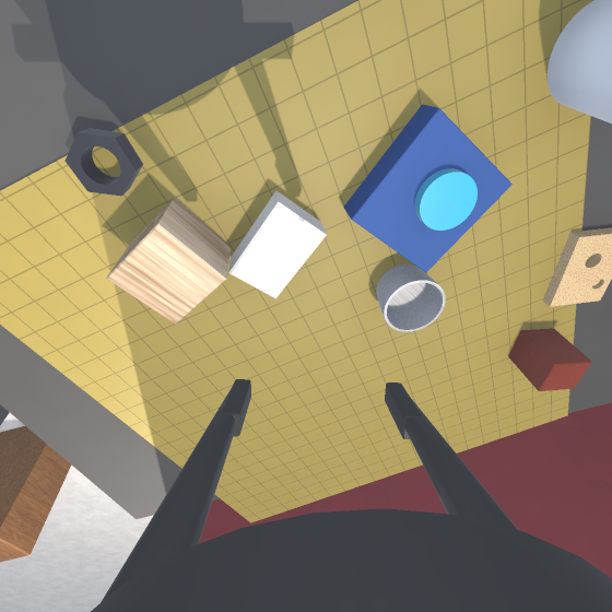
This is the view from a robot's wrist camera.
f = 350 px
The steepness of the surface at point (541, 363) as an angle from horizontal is 90 deg.
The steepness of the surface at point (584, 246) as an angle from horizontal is 0 deg.
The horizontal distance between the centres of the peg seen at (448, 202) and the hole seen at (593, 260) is 6.5 inches.
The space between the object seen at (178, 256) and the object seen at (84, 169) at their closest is 0.9 inches.
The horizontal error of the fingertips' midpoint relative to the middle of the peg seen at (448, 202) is 4.2 inches.
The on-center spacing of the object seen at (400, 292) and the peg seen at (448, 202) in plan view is 3.2 inches.
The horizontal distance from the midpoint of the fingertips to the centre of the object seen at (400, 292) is 4.0 inches.
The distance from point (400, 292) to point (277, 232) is 4.9 inches.
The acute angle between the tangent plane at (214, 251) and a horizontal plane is 90 deg.
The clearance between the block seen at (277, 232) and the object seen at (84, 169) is 3.0 inches.
